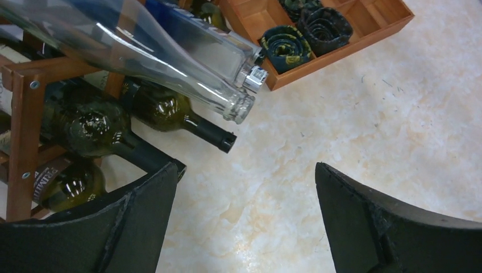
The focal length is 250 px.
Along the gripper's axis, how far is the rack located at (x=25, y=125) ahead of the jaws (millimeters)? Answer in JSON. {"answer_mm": 62}
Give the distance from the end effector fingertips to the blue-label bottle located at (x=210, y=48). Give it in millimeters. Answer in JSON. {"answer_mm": 195}
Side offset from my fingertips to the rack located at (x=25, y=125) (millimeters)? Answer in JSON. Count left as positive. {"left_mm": 192}
